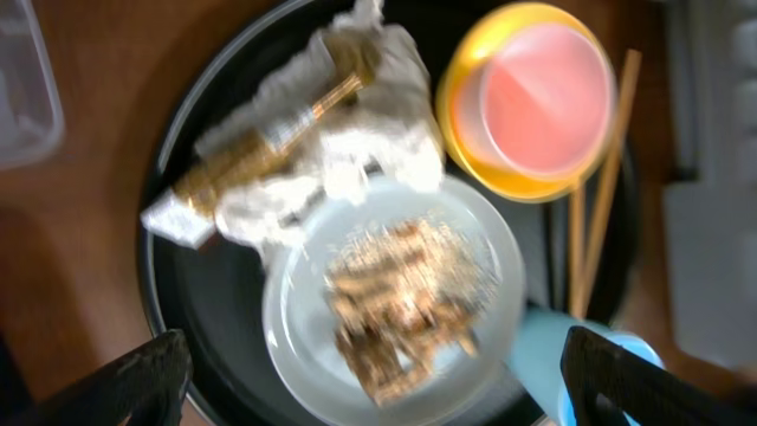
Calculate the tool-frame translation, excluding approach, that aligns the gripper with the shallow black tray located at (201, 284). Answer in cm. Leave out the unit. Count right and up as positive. -11, -8
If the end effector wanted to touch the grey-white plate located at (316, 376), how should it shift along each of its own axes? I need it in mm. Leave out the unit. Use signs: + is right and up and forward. -44, -147, 119
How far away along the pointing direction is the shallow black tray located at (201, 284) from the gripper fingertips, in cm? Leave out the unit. 13
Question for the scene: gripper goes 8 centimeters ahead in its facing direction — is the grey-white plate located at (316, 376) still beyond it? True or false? True
